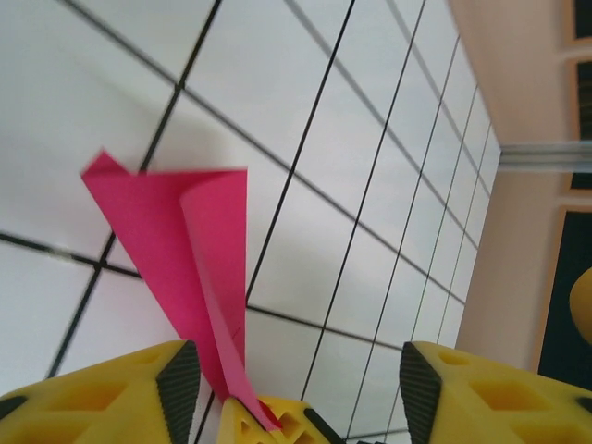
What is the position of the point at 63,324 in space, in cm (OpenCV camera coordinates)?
(-10.5, 4.6, 16.5)

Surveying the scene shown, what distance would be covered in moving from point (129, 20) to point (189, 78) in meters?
0.037

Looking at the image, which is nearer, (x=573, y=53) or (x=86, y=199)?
(x=86, y=199)

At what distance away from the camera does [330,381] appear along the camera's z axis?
1.107ft

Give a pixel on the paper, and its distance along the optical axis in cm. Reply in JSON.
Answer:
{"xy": [176, 240], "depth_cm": 19.6}

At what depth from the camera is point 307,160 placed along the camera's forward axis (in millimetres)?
278

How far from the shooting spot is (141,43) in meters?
0.177

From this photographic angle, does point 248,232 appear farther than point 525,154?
No

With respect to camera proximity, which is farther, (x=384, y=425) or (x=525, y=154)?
(x=525, y=154)

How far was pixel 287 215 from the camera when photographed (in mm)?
268

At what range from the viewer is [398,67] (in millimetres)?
363

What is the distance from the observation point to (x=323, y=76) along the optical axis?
0.920 ft

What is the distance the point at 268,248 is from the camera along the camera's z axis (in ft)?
0.846

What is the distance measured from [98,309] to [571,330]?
0.699m

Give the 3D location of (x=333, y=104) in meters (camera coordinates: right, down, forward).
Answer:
(0.031, -0.096, 0.293)

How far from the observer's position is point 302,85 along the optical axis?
0.264 m

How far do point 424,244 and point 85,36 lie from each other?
41.2 centimetres
